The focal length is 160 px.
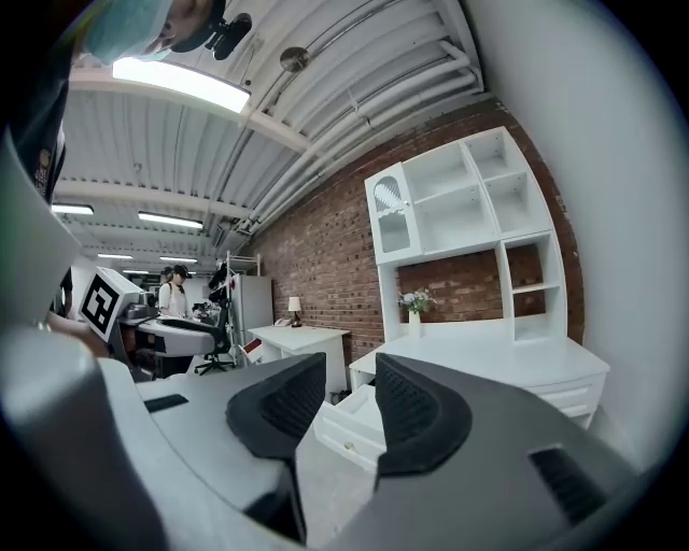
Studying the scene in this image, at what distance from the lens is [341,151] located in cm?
155.6

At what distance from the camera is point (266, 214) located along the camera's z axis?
248.0cm

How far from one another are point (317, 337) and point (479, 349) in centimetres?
120.7

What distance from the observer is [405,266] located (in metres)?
1.246

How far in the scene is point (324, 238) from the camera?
6.158 feet

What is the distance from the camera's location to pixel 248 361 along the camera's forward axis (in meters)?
2.028

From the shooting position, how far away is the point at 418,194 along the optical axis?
43.73 inches

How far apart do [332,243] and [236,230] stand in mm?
2516

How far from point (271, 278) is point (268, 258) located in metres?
0.404

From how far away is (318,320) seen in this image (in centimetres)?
189.0

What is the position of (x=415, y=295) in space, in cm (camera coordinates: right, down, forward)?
(44.1, 13.5, 99.2)

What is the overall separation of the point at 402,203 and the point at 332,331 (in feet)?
4.208

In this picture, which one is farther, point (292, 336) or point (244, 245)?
point (244, 245)

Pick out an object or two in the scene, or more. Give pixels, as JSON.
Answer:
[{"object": "drawer", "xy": [351, 423]}]

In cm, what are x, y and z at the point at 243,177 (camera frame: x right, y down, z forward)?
(-156.0, -148.8, 203.1)

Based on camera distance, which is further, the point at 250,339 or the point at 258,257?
the point at 258,257

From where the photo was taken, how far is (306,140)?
158.4cm

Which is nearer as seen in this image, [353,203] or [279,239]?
[353,203]
